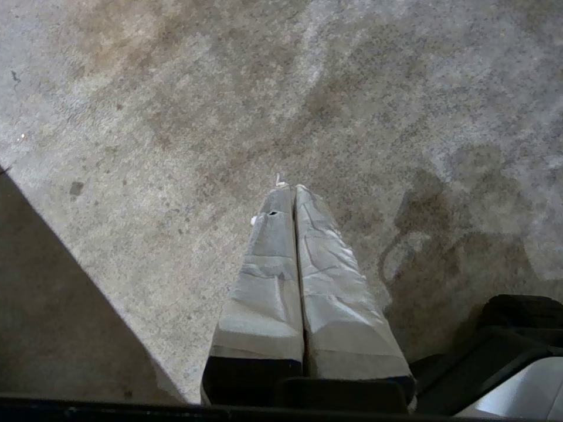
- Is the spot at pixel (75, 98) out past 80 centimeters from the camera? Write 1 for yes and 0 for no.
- 0
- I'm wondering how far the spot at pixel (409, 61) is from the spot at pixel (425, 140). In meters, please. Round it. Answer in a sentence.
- As the crow flies, the spot at pixel (425, 140) to the spot at pixel (409, 61) is 0.12 meters.
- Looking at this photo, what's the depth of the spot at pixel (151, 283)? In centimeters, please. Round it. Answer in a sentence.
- The distance from the camera to the spot at pixel (151, 283) is 56 centimeters.
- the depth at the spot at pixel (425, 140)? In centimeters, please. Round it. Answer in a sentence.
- Seen from the camera, the spot at pixel (425, 140) lies at a depth of 57 centimeters.
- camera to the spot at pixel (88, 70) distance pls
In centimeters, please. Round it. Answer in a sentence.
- The camera sees the spot at pixel (88, 70) at a depth of 55 centimeters.
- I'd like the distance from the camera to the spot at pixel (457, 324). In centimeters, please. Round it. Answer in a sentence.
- The camera sees the spot at pixel (457, 324) at a depth of 58 centimeters.
